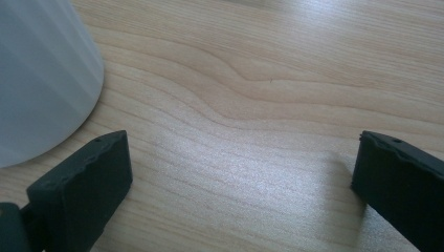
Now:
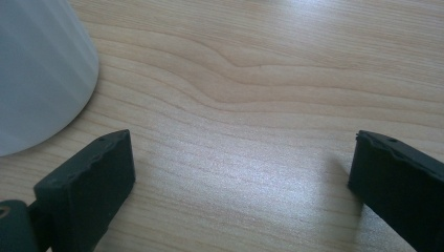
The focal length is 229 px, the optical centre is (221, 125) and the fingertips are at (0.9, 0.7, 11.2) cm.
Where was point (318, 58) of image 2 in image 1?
[333, 74]
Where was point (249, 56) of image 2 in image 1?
[260, 69]
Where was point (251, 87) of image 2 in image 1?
[261, 103]
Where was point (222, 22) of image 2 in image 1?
[233, 31]
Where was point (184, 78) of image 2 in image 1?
[192, 90]
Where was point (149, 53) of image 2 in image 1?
[156, 61]
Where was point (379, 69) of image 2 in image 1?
[398, 89]
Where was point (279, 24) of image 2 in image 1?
[292, 36]
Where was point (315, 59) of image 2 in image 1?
[330, 75]
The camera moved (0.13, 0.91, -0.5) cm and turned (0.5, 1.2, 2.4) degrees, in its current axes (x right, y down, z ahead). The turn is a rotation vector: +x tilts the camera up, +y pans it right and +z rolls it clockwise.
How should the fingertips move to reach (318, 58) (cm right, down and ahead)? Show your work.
In image 1: (333, 74)
Lens distortion: small
Without the rotation = (333, 74) rotated by (-0.5, -1.2, -2.4) degrees = (325, 72)
Shift in y = 72 - 58 = 14 px
Pixels from centre = 72 - 125 = -53 px
Depth = (focal length · move down - pixels from centre · move ahead) / shift = (229 · 0.91 - (-53) · (-0.5)) / 14 = (208.39 - 26.5) / 14 = 181.89 / 14 = 13.0 cm
Right of the camera = (x - centre x) · depth / focal length = (318 - 221) · 13.0 / 229 = 5.5 cm
Down from the camera = (y - centre y) · depth / focal length = (58 - 125) · 13.0 / 229 = -3.8 cm
Offset = (right, down, depth) - fingertips = (5.5, -3.8, 13.0) - (0.9, 0.7, 11.2) = (4.6, -4.5, 1.8) cm
Between the fingers? no
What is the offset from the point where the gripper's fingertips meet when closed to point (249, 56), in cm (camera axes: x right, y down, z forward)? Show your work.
In image 1: (260, 69)
Lens distortion: small
Without the rotation = (260, 69) rotated by (-0.5, -1.2, -2.4) degrees = (253, 70)
Shift in y = 70 - 56 = 14 px
Pixels from centre = 70 - 125 = -55 px
Depth = (focal length · move down - pixels from centre · move ahead) / shift = (229 · 0.91 - (-55) · (-0.5)) / 14 = (208.39 - 27.5) / 14 = 180.89 / 14 = 12.9 cm
Right of the camera = (x - centre x) · depth / focal length = (249 - 221) · 12.9 / 229 = 1.6 cm
Down from the camera = (y - centre y) · depth / focal length = (56 - 125) · 12.9 / 229 = -3.9 cm
Offset = (right, down, depth) - fingertips = (1.6, -3.9, 12.9) - (0.9, 0.7, 11.2) = (0.7, -4.6, 1.7) cm
Between the fingers? no
